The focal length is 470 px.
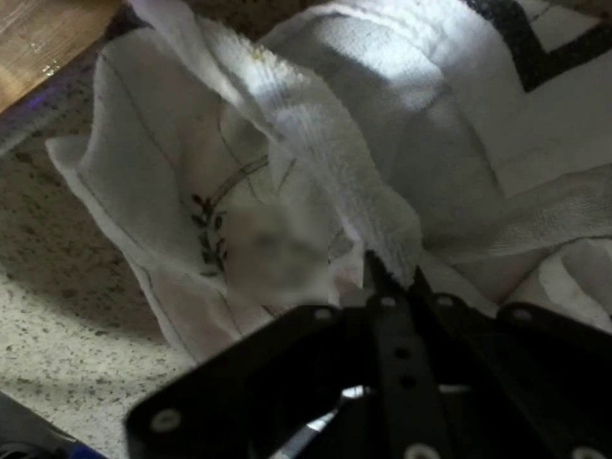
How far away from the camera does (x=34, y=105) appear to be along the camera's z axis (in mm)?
227

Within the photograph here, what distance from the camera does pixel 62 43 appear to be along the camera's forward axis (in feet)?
3.652

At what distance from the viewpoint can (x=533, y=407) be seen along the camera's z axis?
0.264 ft

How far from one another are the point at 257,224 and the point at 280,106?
75mm

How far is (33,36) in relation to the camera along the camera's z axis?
110.5 cm

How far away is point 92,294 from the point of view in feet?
0.990

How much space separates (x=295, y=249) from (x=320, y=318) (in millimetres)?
123

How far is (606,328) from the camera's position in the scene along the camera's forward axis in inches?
9.49

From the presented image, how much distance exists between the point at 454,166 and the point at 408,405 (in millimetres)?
163

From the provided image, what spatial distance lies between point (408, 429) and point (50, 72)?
1338mm

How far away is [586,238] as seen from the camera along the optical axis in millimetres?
243

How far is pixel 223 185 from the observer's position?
0.226 meters

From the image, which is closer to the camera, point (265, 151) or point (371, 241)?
point (371, 241)

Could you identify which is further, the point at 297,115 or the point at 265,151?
the point at 265,151

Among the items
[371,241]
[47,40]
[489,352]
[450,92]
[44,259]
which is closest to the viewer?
[489,352]

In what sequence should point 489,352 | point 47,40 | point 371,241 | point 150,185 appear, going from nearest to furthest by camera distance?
point 489,352
point 371,241
point 150,185
point 47,40

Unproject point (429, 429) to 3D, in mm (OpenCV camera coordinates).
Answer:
(20, 32, 74)

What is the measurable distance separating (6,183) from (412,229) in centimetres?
21.9

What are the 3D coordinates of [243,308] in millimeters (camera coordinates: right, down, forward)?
(-36, 46, 268)

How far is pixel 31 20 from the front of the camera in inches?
42.53

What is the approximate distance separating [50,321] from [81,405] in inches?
4.11

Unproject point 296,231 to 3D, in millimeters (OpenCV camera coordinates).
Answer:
(-5, 1, 232)

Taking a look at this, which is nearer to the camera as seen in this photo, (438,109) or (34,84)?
(438,109)
